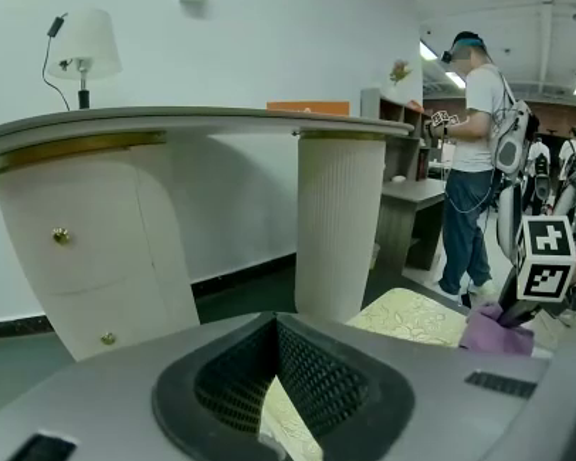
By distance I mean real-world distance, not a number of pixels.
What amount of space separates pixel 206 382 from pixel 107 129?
30.1cm

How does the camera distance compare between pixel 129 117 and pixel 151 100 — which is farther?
pixel 151 100

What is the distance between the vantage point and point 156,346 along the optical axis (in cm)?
7.6

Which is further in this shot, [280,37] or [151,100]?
[280,37]

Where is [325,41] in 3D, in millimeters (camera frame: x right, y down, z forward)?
(220, -1002, 900)

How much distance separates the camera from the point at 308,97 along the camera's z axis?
0.97 meters

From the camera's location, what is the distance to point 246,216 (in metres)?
0.98

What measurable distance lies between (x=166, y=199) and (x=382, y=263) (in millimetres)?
1293

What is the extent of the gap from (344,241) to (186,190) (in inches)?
24.30

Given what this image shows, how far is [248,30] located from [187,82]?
1.217 feet

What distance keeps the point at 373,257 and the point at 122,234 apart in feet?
3.95

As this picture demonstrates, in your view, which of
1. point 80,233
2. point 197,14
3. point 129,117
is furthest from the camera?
point 197,14

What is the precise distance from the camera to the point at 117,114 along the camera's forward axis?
0.20 m

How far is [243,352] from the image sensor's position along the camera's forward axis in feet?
0.28

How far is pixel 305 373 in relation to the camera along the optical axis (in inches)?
3.41

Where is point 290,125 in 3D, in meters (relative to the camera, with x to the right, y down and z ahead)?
(0.006, -0.205, 0.391)

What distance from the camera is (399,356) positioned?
0.07 metres

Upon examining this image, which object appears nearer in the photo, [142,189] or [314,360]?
[314,360]

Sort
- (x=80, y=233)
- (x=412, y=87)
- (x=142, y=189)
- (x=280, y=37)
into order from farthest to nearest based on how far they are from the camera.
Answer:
(x=412, y=87) > (x=280, y=37) > (x=142, y=189) > (x=80, y=233)

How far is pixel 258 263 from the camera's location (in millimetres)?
1116

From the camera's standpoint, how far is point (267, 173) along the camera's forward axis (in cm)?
96.7

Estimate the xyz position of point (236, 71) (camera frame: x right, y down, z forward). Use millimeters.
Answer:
(-208, -658, 736)

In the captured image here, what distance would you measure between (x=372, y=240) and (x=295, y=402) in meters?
0.71
